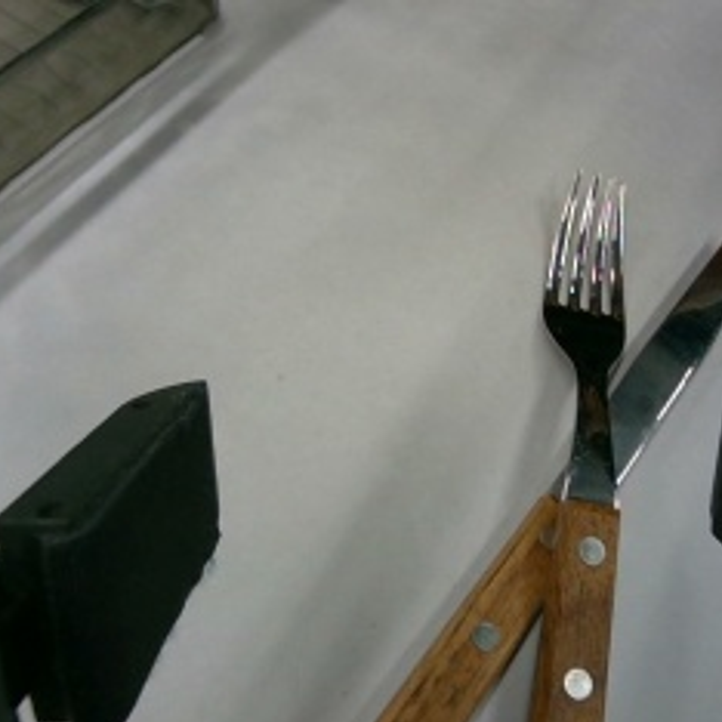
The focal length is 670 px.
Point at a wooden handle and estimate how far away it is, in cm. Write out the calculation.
Pixel: (455, 674)
Opposite edges: (453, 614), (511, 656)
Span in pixels = √((511 − 453)² + (656 − 614)²) = 72 px
Real span ≈ 1.5 cm
Distance = focal length × real span / span in pixels = 670 × 1.5 / 72 = 14.0 cm
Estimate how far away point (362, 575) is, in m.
0.156
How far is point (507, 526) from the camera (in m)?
0.165
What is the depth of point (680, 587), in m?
0.163
